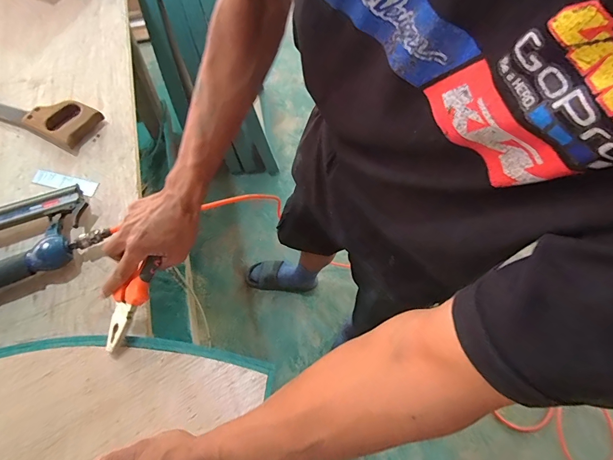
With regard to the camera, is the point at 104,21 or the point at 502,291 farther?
the point at 104,21

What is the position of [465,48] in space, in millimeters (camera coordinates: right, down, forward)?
(89, -104, 210)

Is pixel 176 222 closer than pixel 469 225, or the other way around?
pixel 469 225

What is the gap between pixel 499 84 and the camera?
0.630 ft

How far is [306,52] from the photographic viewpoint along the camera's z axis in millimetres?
327

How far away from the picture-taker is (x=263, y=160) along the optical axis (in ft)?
5.03

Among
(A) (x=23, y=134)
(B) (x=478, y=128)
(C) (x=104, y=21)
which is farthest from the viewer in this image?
(C) (x=104, y=21)

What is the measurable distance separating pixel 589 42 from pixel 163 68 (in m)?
1.15

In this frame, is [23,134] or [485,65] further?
[23,134]

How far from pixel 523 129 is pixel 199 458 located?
1.222 ft

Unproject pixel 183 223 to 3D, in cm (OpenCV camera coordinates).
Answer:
(-15.3, -0.8, 41.2)

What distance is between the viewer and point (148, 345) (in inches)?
16.67

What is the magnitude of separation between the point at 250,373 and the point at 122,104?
0.55 metres

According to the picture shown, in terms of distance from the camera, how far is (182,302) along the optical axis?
1082mm

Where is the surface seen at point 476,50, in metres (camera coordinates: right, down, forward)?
(0.093, -0.101, 0.206)

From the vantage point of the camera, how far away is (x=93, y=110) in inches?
23.73

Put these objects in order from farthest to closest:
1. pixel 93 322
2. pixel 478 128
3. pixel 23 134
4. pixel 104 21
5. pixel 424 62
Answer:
1. pixel 104 21
2. pixel 23 134
3. pixel 93 322
4. pixel 424 62
5. pixel 478 128

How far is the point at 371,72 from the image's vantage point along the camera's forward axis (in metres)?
0.28

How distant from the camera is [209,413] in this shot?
0.40m

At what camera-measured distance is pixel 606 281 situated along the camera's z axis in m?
0.16

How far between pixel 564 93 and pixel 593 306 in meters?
0.09

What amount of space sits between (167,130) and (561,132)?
1.47m

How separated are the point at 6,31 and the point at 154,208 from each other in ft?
2.25
